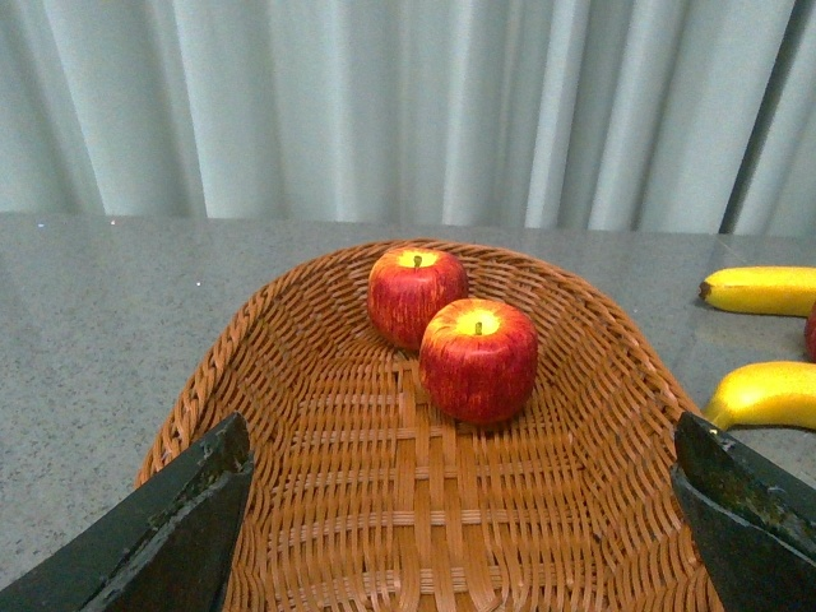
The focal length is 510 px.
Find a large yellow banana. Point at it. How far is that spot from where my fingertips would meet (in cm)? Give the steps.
Where the fingertips would meet: at (452, 420), depth ≈ 10.2 cm
Large yellow banana: at (760, 290), depth ≈ 44.3 cm
Ahead = object depth − fingertip depth = 44.3 − 10.2 = 34.1 cm
Right of the fingertips ≈ 30.1 cm
Down from the fingertips ≈ -4.2 cm
Distance = √(ahead² + right² + down²) = √(34.1² + 30.1² + (-4.2)²) = 45.7 cm
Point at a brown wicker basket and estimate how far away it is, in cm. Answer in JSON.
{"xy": [386, 506], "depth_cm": 25.7}
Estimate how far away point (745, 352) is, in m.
0.41
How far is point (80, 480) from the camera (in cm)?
28.1
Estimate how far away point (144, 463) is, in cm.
20.6
